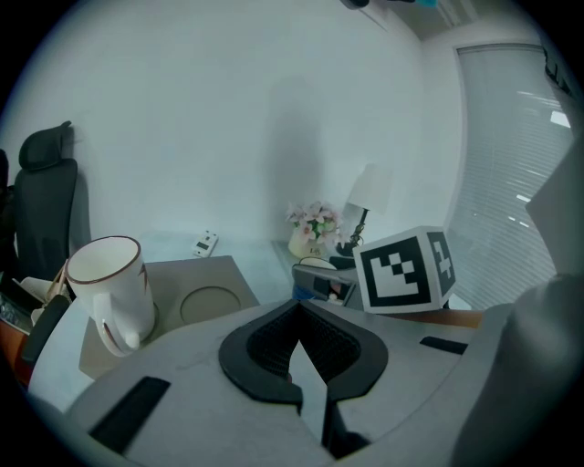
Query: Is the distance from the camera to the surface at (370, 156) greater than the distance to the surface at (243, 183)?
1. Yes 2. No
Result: 1
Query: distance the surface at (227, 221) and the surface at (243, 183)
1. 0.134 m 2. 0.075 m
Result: 1
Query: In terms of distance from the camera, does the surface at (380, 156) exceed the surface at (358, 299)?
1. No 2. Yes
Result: 2
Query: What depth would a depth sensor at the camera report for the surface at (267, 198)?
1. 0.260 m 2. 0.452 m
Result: 2
